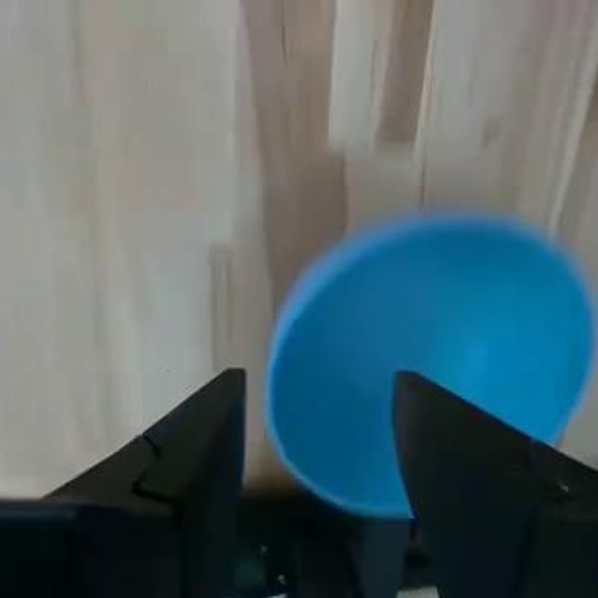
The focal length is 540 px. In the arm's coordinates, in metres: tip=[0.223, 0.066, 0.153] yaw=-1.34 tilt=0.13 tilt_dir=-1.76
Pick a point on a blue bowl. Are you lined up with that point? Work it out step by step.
Blue bowl: at (434, 359)
Spot straight below the gripper: (258, 207)
Error right in the image ≈ 0.093 m
Error up in the image ≈ -0.082 m
Image right, in the arm's axes = (cos(yaw), sin(yaw)) = (cos(-1.34), sin(-1.34)) = (0.229, -0.973)
Image up, in the arm's axes = (-sin(yaw), cos(yaw)) = (0.973, 0.229)
Move = error right · image right + error up · image up = 0.093 · (0.229, -0.973) + (-0.082) · (0.973, 0.229) = (-0.058, -0.109) m
New position = tip + move = (0.223, 0.066) + (-0.058, -0.109) = (0.165, -0.043) m
Length of the move = √((-0.058)² + (-0.109)²) = 0.123 m
Lined up (within 0.02 m)? 0.123 ≥ 0.02, so no
